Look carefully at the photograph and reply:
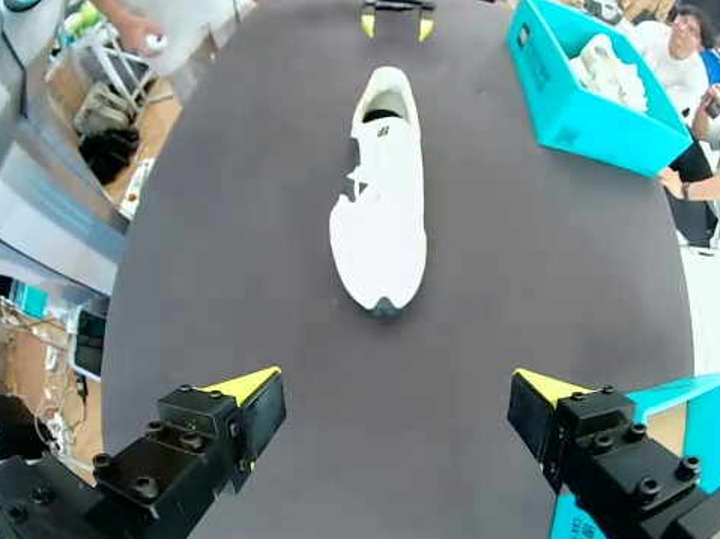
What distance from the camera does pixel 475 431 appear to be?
31.4 cm

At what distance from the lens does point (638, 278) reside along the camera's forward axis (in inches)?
14.18

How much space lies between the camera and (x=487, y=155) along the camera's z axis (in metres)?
0.426

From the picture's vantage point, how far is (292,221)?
39.7 centimetres

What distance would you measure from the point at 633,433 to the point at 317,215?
387 millimetres

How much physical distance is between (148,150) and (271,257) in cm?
161.6

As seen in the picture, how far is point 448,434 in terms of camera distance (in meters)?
0.315

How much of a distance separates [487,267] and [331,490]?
331mm

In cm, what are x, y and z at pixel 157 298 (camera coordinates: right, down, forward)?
(-28.0, 4.0, 36.9)

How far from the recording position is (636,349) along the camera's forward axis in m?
0.327

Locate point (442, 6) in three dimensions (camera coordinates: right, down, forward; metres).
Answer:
(0.188, -0.677, 0.585)

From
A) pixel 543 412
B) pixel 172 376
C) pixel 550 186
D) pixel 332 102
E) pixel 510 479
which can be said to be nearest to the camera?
pixel 543 412

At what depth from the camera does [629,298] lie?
35.2 centimetres

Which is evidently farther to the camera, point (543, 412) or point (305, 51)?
point (305, 51)

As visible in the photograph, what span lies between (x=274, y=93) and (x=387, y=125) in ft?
0.906

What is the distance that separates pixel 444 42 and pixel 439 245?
0.472 meters

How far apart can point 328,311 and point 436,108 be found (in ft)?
1.178

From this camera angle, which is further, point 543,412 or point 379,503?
point 379,503

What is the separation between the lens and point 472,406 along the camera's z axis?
32.4 cm

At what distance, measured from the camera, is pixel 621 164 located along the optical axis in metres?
0.415

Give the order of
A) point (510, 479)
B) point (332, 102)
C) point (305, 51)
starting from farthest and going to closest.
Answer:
point (305, 51)
point (332, 102)
point (510, 479)

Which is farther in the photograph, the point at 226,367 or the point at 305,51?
the point at 305,51

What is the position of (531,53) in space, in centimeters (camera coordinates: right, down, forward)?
(30.6, -40.6, 42.3)
